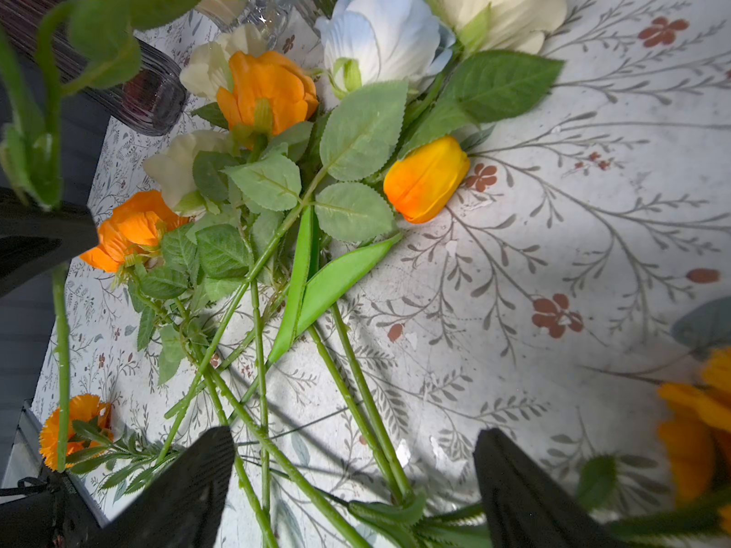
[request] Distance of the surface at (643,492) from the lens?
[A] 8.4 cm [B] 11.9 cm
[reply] B
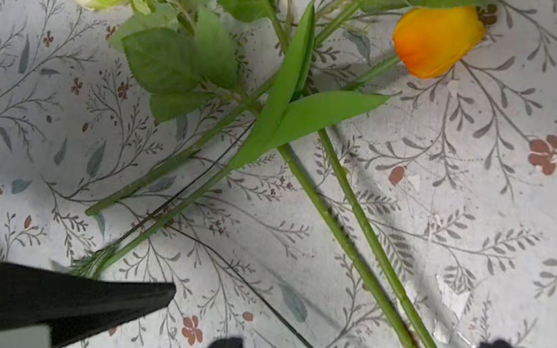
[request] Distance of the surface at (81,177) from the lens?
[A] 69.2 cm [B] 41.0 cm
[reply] B
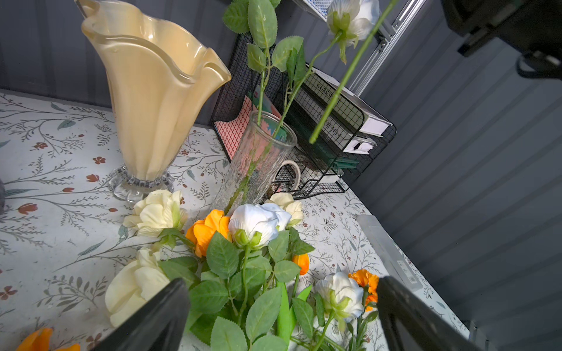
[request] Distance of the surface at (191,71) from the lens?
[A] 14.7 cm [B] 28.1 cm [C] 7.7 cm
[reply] B
